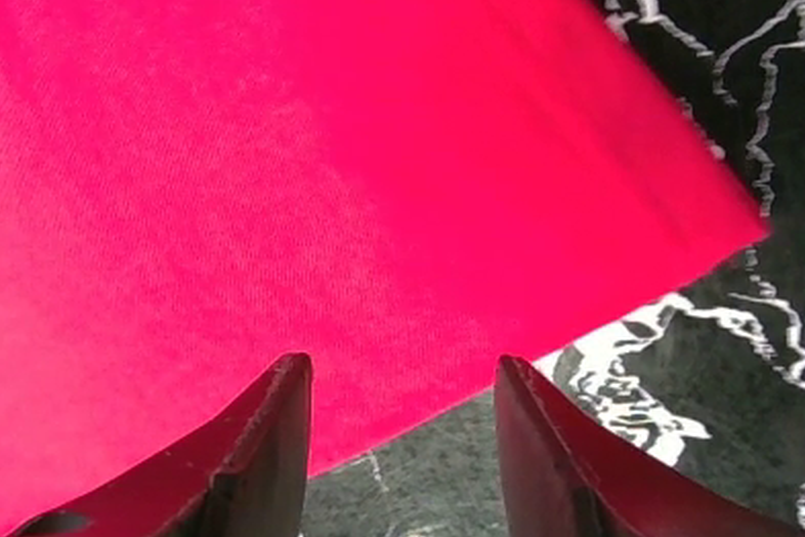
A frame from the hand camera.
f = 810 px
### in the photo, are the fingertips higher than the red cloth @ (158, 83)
no

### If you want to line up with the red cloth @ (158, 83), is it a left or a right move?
left

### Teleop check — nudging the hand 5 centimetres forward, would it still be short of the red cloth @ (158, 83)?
yes

